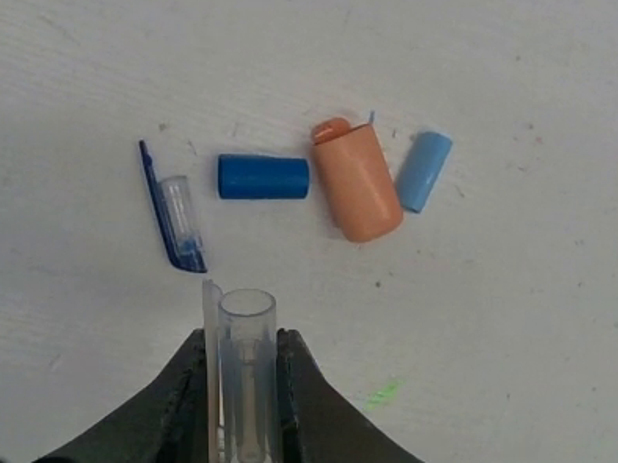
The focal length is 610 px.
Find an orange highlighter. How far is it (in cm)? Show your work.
Pixel: (353, 170)
Edges: (336, 119), (375, 238)
Apparent size = sqrt((375 - 336)**2 + (238 - 119)**2) = 125 px
Physical size ~ 4.6 cm
Distance from the camera = focal length * physical size / apparent size = 610 * 4.6 / 125 = 22.4 cm
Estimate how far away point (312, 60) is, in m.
0.223
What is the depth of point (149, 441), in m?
0.083
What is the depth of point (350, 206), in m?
0.217
